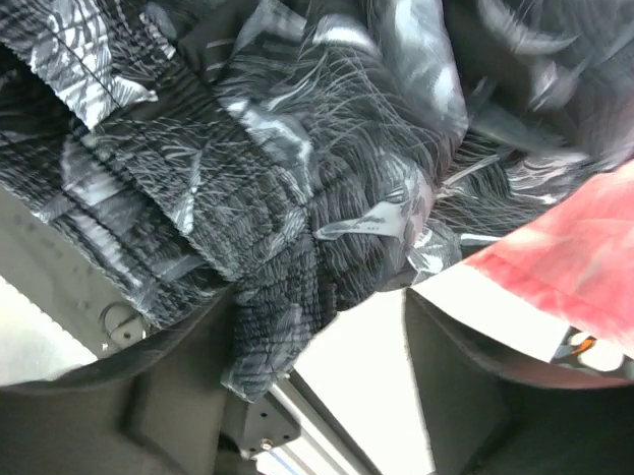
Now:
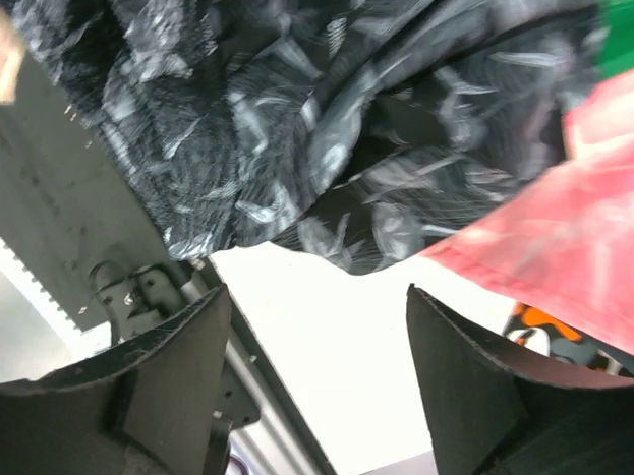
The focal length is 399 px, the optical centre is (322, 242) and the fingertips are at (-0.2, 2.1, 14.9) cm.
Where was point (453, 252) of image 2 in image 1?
[498, 261]
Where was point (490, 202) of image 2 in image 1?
[538, 206]
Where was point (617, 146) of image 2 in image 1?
out of view
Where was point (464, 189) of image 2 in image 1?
[504, 195]
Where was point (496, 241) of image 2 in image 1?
[550, 248]
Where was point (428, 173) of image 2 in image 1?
[458, 181]
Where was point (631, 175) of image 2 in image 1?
out of view
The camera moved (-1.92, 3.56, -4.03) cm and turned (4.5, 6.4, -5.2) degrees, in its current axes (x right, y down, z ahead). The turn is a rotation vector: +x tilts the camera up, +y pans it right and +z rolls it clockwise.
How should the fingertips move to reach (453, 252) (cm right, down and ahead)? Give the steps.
Match in image 1: (498, 261)
Lens distortion: small
With the camera's turn undone = (498, 261) rotated by (-4.5, -6.4, 5.2) degrees = (445, 305)
Shift in y = 305 - 252 = 53 px
Pixels from centre = 305 - 242 = 63 px
Depth = (focal length × move down - pixels from centre × move ahead) / shift = (399 × 3.56 - 63 × (-4.03)) / 53 = (1420.44 - (-253.89)) / 53 = 1674.33 / 53 = 31.6 cm
Right of the camera = (x - centre x) × depth / focal length = (453 - 322) × 31.6 / 399 = 10.4 cm
Down from the camera = (y - centre y) × depth / focal length = (252 - 242) × 31.6 / 399 = 0.8 cm
From the fingertips = (right, down, depth) - fingertips = (10.4, 0.8, 31.6) - (-0.2, 2.1, 14.9) = (10.6, -1.3, 16.7) cm
Is that point where the fingertips would close? no
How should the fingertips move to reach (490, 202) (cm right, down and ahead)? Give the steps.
Match in image 1: (538, 206)
Lens distortion: small
With the camera's turn undone = (538, 206) rotated by (-4.5, -6.4, 5.2) degrees = (484, 255)
Shift in y = 255 - 202 = 53 px
Pixels from centre = 255 - 242 = 13 px
Depth = (focal length × move down - pixels from centre × move ahead) / shift = (399 × 3.56 - 13 × (-4.03)) / 53 = (1420.44 - (-52.39)) / 53 = 1472.83 / 53 = 27.8 cm
Right of the camera = (x - centre x) × depth / focal length = (490 - 322) × 27.8 / 399 = 11.7 cm
Down from the camera = (y - centre y) × depth / focal length = (202 - 242) × 27.8 / 399 = -2.8 cm
From the fingertips = (right, down, depth) - fingertips = (11.7, -2.8, 27.8) - (-0.2, 2.1, 14.9) = (11.9, -4.9, 12.9) cm
Is that point where the fingertips would close? no
